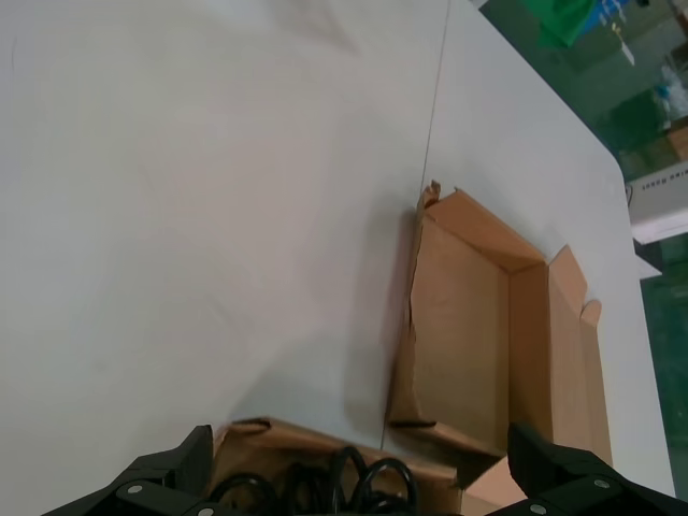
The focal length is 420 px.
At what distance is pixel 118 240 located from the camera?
0.288 meters

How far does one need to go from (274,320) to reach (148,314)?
0.094m

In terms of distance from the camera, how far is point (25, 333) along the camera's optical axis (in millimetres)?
243

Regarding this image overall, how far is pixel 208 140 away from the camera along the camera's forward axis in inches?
13.97

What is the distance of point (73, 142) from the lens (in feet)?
0.957

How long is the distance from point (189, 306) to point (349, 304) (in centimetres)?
14.3

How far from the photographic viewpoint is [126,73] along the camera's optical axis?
33.1cm

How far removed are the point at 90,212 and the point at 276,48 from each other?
264 mm

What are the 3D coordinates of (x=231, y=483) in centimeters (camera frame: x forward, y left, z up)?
(27.0, 7.4, -14.4)

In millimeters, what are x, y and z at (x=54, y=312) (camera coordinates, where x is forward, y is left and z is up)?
(254, 178, -32)

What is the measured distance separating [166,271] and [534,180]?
1.953 feet

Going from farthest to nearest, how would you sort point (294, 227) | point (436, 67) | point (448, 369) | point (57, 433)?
point (436, 67) > point (448, 369) > point (294, 227) > point (57, 433)

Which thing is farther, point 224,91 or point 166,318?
point 224,91

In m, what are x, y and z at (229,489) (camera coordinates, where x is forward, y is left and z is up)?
(0.273, 0.076, -0.150)

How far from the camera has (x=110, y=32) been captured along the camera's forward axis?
335mm

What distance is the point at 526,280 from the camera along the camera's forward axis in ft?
1.712

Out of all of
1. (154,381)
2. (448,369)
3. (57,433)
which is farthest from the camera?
(448,369)

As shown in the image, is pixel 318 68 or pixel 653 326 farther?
pixel 653 326

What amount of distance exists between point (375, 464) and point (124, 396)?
0.545 feet

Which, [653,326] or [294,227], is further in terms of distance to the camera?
[653,326]

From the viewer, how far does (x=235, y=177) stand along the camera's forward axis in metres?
0.359

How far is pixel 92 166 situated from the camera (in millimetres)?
294

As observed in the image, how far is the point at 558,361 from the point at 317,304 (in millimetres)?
296
